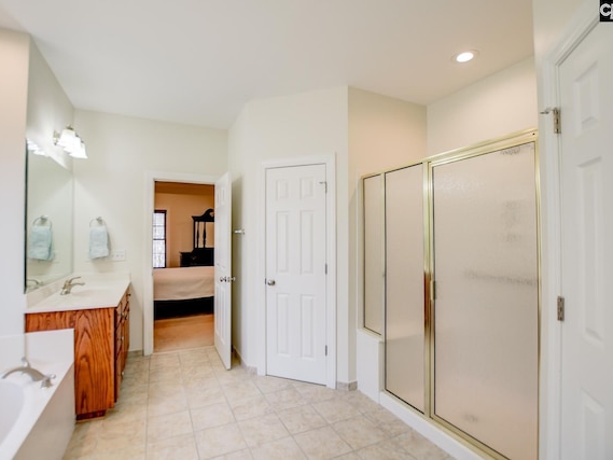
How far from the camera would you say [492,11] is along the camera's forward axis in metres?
1.89

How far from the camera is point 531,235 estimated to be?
1.55 metres

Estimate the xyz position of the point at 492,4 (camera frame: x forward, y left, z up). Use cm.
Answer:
(183, -110, 133)

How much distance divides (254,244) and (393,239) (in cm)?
133

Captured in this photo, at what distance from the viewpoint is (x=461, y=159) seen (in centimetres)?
190

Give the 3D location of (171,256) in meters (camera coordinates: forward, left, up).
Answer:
(7.68, 3.49, -0.70)

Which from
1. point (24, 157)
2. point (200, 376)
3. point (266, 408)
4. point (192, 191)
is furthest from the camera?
point (192, 191)

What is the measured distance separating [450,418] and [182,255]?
664 centimetres

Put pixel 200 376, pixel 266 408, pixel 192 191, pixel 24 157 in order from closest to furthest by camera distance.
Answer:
pixel 24 157 < pixel 266 408 < pixel 200 376 < pixel 192 191

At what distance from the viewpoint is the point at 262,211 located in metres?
2.92

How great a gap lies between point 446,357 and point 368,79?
7.51 feet

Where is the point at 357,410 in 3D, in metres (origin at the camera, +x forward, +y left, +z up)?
(2.40, -0.39, -1.43)

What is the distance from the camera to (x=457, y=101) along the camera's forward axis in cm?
295

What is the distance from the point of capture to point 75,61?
233cm

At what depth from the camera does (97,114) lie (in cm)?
328

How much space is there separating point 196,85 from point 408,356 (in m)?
2.92

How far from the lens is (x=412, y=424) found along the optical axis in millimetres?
2198

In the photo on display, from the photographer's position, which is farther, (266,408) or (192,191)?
(192,191)

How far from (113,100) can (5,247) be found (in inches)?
71.1

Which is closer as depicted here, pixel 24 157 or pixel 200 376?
pixel 24 157

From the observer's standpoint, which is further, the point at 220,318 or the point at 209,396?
the point at 220,318

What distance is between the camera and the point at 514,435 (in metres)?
1.63

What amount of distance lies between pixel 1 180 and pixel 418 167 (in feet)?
9.22
